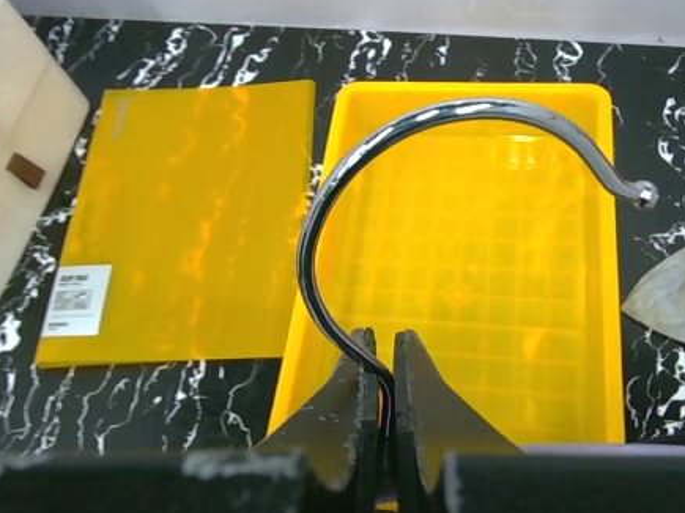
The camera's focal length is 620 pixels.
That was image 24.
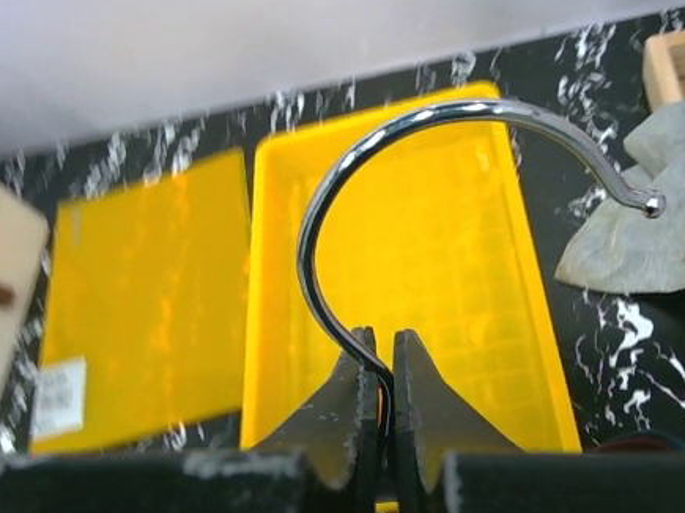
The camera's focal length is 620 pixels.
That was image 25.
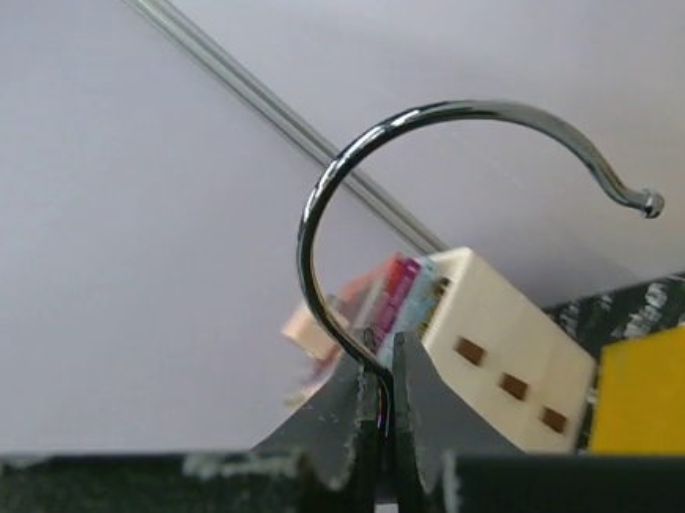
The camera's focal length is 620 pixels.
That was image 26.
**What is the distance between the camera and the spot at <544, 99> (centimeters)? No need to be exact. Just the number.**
71

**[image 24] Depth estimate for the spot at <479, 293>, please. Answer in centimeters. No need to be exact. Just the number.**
52

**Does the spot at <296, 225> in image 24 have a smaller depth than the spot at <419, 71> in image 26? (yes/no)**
Yes.

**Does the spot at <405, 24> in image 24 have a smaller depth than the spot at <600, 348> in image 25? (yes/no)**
No.

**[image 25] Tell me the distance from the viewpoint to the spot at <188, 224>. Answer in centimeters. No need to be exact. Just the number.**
70

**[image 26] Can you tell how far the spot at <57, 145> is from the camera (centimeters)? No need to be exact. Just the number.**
82

